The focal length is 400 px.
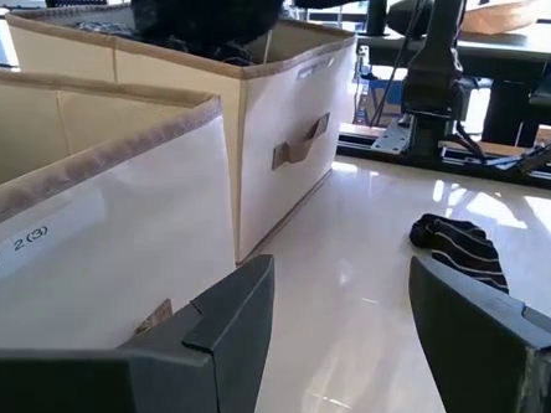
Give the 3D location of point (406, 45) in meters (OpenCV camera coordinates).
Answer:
(0.299, -0.368, 0.899)

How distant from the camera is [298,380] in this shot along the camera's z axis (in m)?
0.311

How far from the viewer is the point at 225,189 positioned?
26.2 centimetres

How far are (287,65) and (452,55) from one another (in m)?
0.310

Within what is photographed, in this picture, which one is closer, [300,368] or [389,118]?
[300,368]

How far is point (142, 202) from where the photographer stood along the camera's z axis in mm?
192

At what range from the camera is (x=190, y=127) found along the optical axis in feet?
0.695

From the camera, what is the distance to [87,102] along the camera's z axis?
0.289 meters

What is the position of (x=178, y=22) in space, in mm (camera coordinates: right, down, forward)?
(-95, -180, 398)

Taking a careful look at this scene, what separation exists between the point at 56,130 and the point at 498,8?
3.282ft

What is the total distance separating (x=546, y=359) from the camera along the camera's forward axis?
0.176 feet

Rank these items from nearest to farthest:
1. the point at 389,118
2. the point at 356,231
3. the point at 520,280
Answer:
the point at 520,280 → the point at 356,231 → the point at 389,118

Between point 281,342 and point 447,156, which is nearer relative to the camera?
point 281,342

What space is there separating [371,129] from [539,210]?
13.78 inches

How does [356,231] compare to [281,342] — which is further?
[356,231]

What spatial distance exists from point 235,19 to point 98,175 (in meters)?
0.284

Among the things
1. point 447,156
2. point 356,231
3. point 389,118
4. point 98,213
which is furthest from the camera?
point 389,118

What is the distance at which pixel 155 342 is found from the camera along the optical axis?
6.3cm

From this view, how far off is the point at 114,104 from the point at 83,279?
0.150 meters

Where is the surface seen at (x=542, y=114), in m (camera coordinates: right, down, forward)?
(0.545, -0.187, 0.784)

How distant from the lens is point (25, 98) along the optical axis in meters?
0.314

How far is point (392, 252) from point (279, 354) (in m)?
0.194

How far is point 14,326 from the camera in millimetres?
145
